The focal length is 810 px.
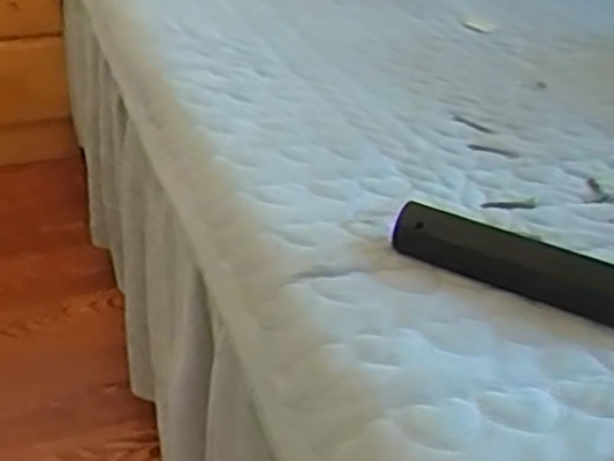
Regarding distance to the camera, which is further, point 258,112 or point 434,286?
point 258,112

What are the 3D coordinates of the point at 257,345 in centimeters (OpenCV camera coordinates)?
(-3.0, 7.0, 49.3)

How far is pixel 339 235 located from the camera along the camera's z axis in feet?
1.798

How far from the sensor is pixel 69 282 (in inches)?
47.73

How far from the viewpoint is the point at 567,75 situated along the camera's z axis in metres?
0.887

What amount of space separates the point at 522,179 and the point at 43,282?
81.0 centimetres

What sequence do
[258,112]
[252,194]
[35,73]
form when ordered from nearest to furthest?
[252,194] → [258,112] → [35,73]

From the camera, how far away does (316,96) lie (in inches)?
31.07

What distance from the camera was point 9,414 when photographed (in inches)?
39.57

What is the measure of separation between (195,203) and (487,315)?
0.265 m

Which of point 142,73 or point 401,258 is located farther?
point 142,73

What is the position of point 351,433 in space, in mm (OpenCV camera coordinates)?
(22, 100, 400)

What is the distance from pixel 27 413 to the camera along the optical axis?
1.007 meters

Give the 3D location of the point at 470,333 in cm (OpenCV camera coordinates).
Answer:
(9.3, 5.9, 46.8)

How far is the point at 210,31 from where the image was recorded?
90.7 centimetres

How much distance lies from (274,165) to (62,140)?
3.143 ft

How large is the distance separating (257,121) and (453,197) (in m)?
0.198

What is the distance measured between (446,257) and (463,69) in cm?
42.2

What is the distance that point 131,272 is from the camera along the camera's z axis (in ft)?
3.055

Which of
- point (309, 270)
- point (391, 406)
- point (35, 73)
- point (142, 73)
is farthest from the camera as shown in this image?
point (35, 73)

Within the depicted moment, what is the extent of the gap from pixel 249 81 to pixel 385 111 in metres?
0.140

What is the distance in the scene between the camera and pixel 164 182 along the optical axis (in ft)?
2.241

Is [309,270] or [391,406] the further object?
[309,270]
